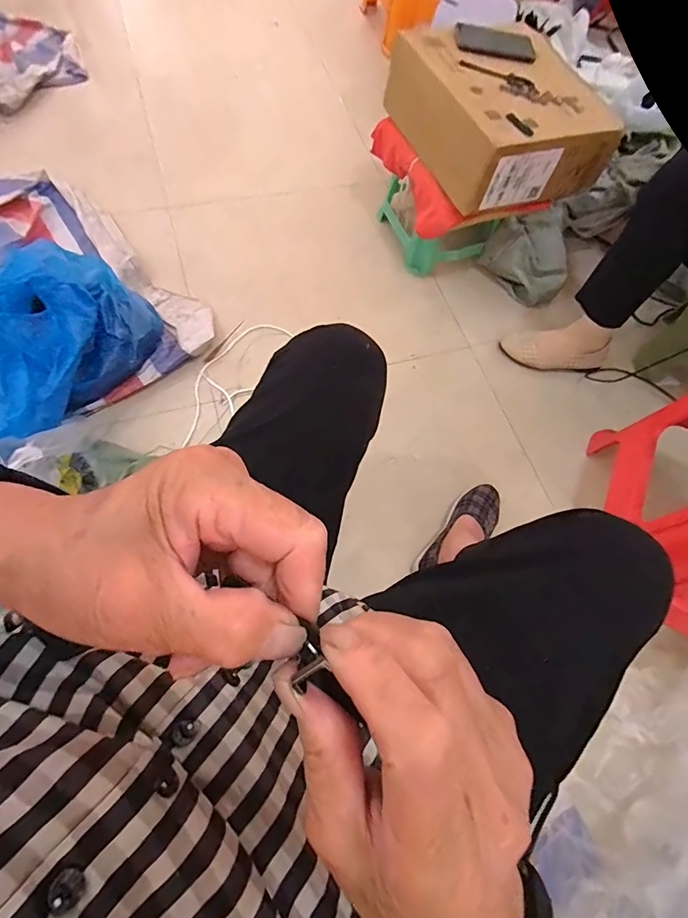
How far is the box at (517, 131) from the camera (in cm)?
90.9
